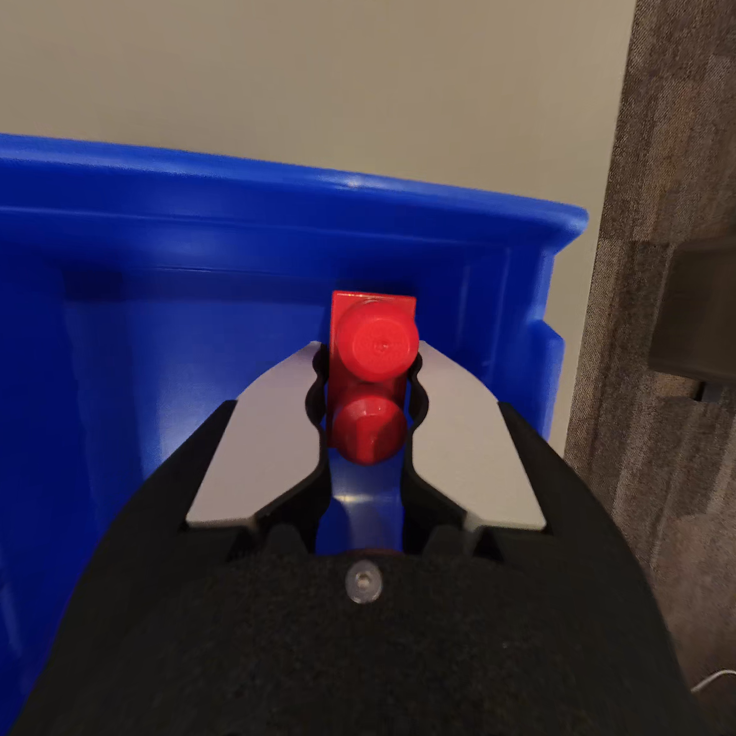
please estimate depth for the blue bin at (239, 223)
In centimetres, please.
About 9.8 cm.
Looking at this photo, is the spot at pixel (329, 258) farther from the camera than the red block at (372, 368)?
Yes
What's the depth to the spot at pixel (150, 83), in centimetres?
It's roughly 14.5 cm from the lens.
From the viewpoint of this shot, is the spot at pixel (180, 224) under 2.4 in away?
No
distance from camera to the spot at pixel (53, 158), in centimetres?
About 6.3 cm from the camera.
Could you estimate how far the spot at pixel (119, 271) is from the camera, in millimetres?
The camera is 156 mm from the spot at pixel (119, 271).
